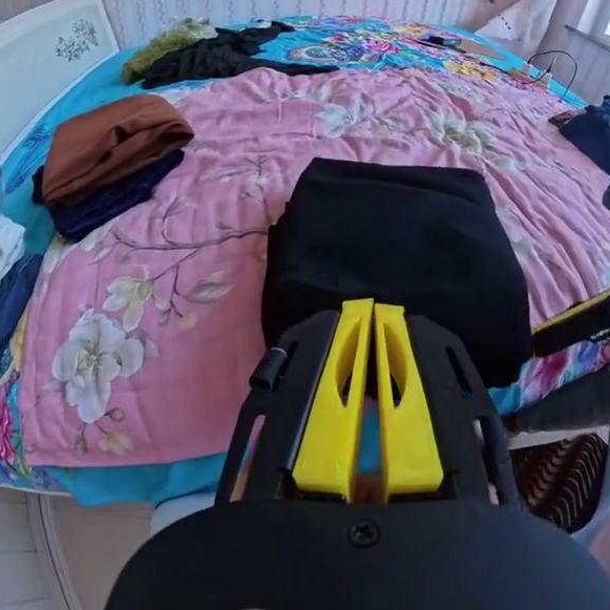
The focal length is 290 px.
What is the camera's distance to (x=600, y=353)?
0.305m

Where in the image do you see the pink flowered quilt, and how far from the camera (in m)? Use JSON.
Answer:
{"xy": [183, 313], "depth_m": 0.324}

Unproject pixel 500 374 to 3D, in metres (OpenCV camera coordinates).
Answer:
(0.173, 0.065, 0.221)

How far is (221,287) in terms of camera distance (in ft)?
1.105

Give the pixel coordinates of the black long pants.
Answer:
(394, 238)

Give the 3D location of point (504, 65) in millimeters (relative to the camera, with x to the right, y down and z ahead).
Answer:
(865, -1163, 890)

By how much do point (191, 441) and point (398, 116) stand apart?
0.682m

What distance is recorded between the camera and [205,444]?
0.274 m

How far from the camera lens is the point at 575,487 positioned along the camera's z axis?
22.1 centimetres

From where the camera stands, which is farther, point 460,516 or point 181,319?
point 181,319

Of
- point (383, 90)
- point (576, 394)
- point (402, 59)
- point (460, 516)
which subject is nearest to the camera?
point (460, 516)

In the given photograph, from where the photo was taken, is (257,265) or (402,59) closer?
(257,265)

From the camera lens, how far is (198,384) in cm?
29.0

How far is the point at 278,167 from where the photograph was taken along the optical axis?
17.36 inches

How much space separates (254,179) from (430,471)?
445mm

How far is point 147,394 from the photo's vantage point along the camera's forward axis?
287 millimetres

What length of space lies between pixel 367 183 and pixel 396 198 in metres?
0.042

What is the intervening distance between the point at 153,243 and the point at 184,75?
0.753 m

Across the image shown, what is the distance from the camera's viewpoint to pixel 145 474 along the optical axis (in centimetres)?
27.5
